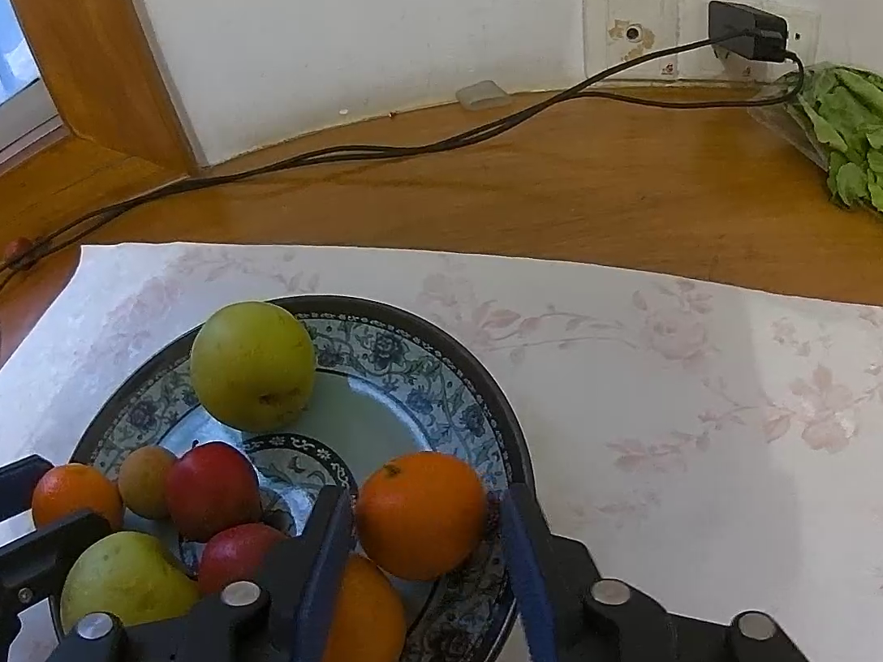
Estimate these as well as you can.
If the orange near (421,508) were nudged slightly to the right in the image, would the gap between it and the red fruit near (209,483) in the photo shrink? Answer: No.
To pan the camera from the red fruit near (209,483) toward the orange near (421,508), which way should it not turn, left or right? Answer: Left.
